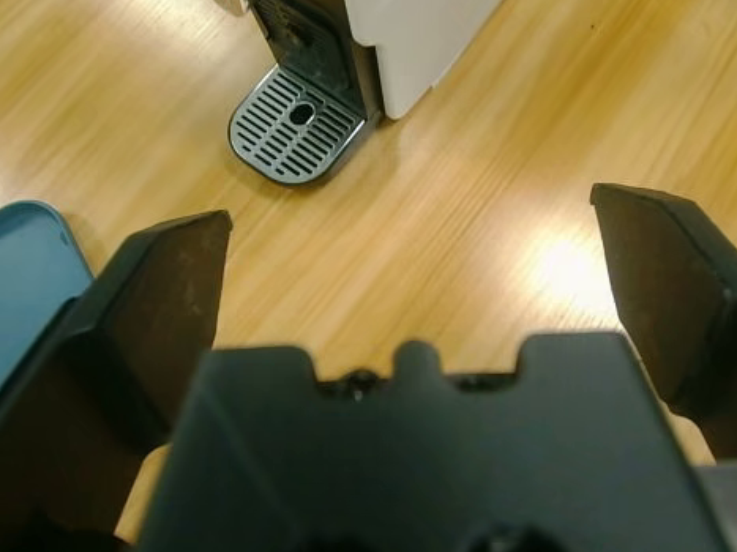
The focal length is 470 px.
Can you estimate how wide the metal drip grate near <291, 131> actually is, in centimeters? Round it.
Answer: 8 centimeters.
